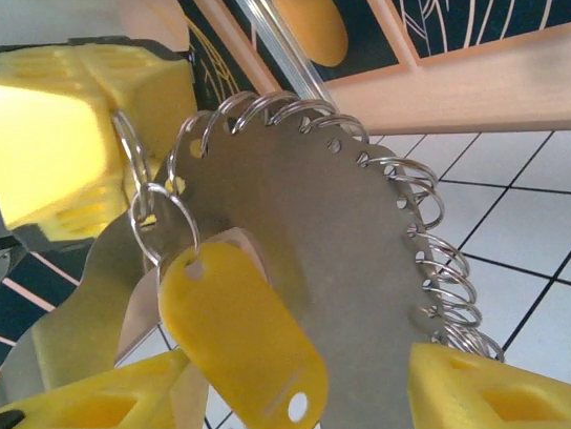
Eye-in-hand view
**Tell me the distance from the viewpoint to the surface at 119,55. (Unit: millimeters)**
120 mm

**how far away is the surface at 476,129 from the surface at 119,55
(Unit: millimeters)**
561 mm

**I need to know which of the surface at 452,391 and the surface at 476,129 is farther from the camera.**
the surface at 476,129

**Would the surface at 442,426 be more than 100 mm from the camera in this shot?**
nope

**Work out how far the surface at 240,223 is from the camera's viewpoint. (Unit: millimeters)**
95 mm

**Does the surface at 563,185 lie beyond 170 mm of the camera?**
yep

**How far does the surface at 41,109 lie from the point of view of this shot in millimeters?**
84 mm

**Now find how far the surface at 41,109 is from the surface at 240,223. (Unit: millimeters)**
46 mm

